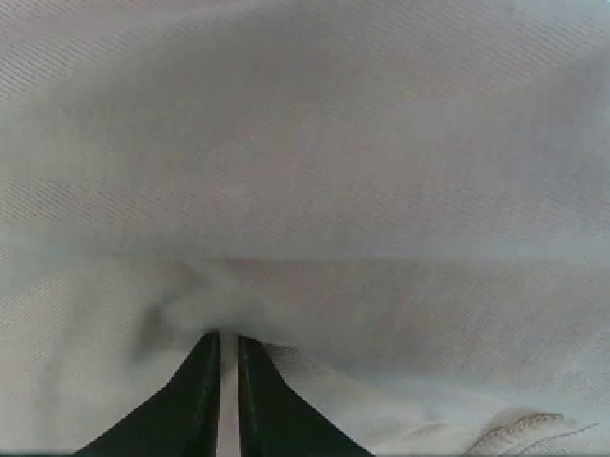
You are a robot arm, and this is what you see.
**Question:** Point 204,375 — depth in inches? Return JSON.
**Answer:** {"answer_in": 4.4}

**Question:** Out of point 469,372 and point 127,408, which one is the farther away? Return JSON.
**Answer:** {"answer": "point 127,408"}

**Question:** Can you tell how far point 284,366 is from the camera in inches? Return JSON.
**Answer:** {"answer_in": 5.8}

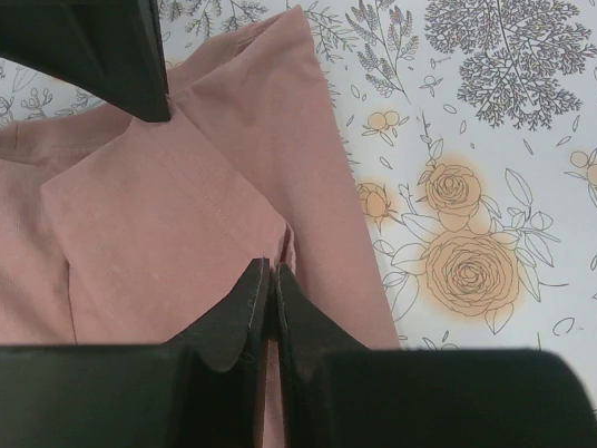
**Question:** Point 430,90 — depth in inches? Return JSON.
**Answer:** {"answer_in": 9.2}

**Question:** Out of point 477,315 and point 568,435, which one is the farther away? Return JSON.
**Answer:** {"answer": "point 477,315"}

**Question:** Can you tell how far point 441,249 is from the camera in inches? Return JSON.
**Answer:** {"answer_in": 8.2}

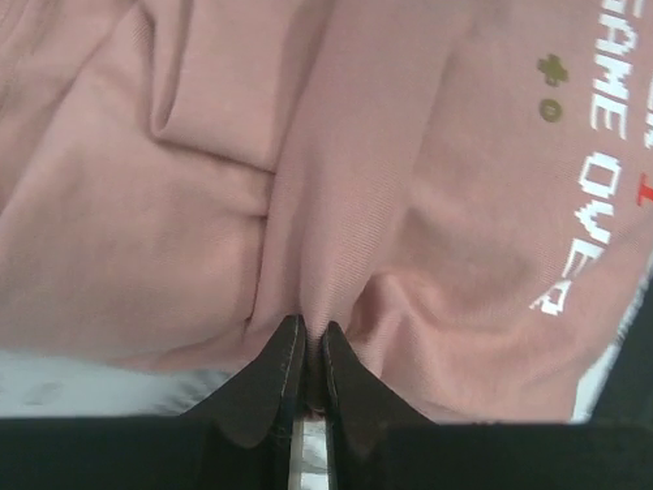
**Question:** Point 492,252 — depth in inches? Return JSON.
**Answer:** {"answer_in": 5.8}

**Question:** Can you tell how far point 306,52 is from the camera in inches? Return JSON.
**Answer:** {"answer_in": 5.9}

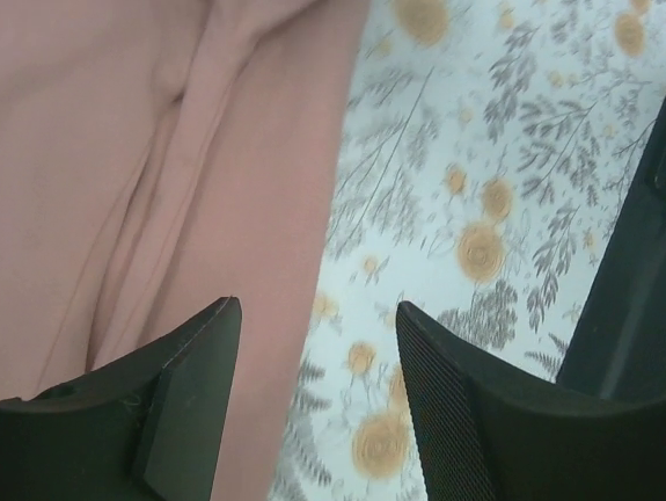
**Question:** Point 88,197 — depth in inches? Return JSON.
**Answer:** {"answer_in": 8.7}

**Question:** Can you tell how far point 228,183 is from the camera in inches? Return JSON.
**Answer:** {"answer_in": 10.0}

